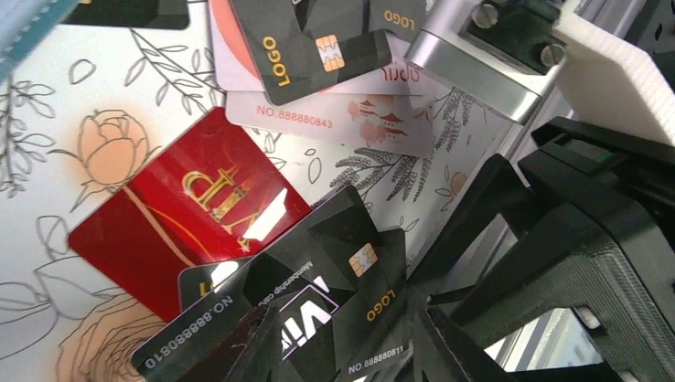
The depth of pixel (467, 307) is 11.2 cm.
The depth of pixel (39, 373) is 9.5 cm.
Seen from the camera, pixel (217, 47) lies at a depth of 11.3 cm.
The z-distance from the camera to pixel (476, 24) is 9.3 cm.
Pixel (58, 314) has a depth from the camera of 9.7 cm.
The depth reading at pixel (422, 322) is 8.8 cm.
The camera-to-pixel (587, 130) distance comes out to 12.5 cm.
